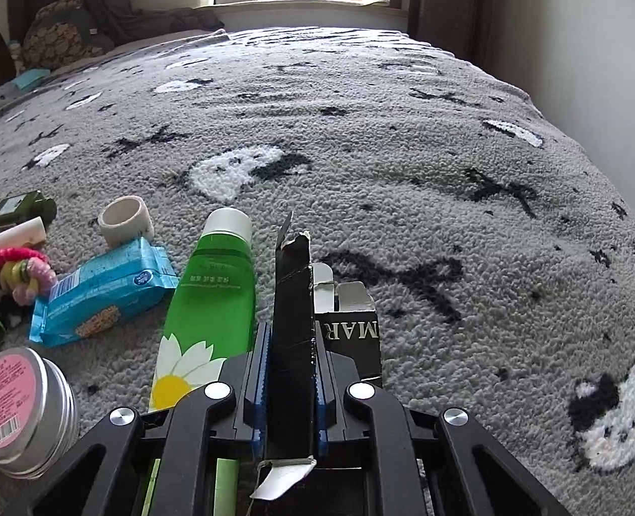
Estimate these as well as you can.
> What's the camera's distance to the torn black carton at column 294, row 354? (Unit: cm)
9.7 centimeters
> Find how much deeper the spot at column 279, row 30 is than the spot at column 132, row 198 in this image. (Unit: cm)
72.6 centimeters
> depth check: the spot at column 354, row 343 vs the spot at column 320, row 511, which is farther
The spot at column 354, row 343
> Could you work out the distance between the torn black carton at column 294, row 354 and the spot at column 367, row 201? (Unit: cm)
13.8 centimeters
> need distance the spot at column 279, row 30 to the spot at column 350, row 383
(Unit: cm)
119.4 centimeters
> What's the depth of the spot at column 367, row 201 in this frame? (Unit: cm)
20.8 centimeters
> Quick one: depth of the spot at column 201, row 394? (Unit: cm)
7.1 centimeters
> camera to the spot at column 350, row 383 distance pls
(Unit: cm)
8.2 centimeters
